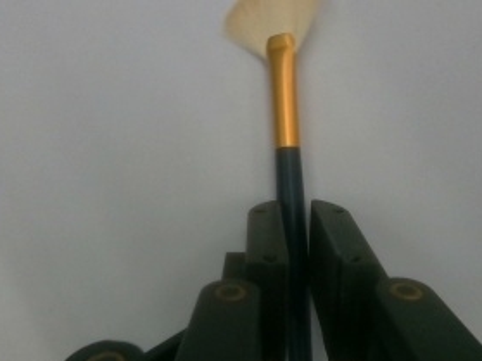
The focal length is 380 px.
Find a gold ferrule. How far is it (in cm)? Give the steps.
Location: (280, 45)
Edges: (280, 35), (284, 145)
Size in pixels = sqrt((284 - 280)**2 + (145 - 35)**2) = 110 px
True size ~ 3.2 cm
Distance = focal length * true size / size in pixels = 380 * 3.2 / 110 = 11.1 cm
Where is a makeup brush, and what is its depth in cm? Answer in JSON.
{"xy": [266, 23], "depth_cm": 11.9}
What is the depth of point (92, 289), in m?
0.11
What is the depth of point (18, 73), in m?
0.12
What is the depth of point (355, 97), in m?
0.12
